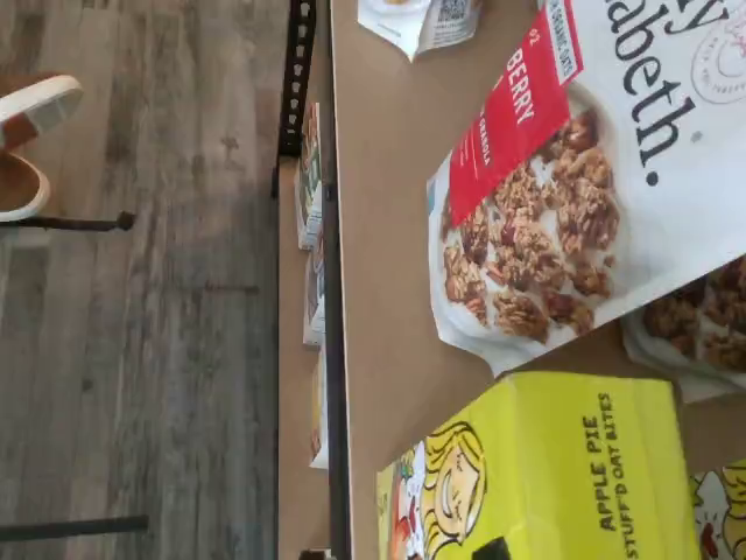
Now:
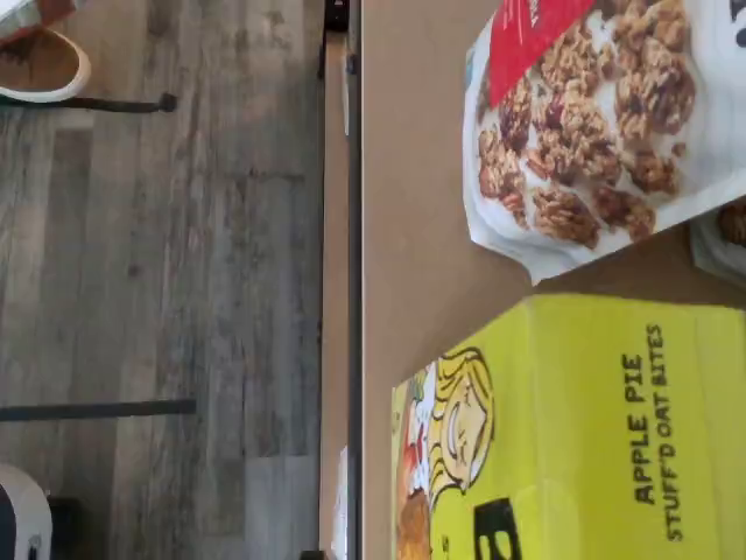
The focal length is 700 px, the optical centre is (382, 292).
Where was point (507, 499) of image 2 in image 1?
[502, 538]
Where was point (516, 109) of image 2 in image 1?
[476, 229]
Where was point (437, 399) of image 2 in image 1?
[428, 472]
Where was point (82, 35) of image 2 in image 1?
[42, 159]
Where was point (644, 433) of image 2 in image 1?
[603, 476]
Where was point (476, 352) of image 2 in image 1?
[464, 425]
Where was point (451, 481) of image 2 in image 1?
[448, 538]
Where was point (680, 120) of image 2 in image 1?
[608, 239]
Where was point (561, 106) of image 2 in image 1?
[513, 228]
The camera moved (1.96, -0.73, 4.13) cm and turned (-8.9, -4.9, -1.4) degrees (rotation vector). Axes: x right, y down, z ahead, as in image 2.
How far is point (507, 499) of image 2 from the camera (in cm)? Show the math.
Match in image 1: (502, 538)
Lens distortion: small
Without the rotation = (502, 538) rotated by (8.9, 4.9, 1.4) degrees = (554, 428)
Shift in y = 428 - 499 = -71 px
Pixels from centre = 428 - 292 = 136 px
Depth = (focal length * move down - pixels from centre * move ahead) / shift = (700 * (-0.73) - 136 * 4.13) / (-71) = (-511 - 561.68) / (-71) = -1072.68 / (-71) = 15.1 cm
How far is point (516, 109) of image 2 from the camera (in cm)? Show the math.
Match in image 1: (476, 229)
Lens distortion: small
Without the rotation = (476, 229) rotated by (8.9, 4.9, 1.4) degrees = (544, 118)
Shift in x = 544 - 516 = 28 px
Pixels from centre = 544 - 382 = 162 px
Depth = (focal length * move right - pixels from centre * move ahead) / shift = (700 * 1.96 - 162 * 4.13) / 28 = (1372 - 669.06) / 28 = 702.94 / 28 = 25.1 cm
